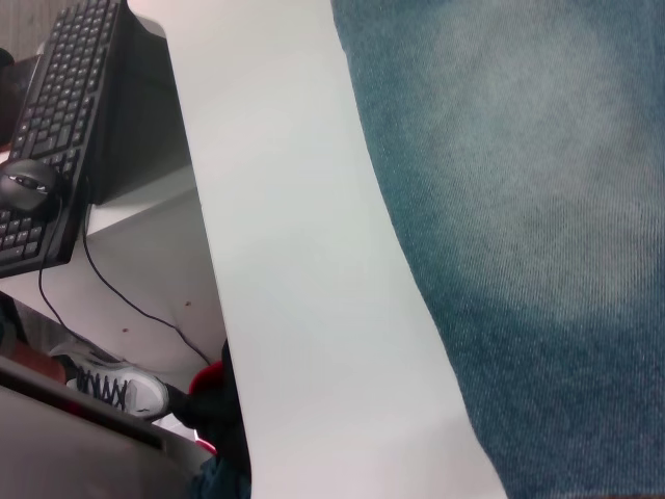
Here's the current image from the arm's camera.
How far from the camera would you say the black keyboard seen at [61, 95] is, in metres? approx. 0.713 metres
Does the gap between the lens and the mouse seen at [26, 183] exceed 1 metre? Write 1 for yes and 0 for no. 0
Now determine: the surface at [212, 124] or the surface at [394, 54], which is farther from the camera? the surface at [212, 124]
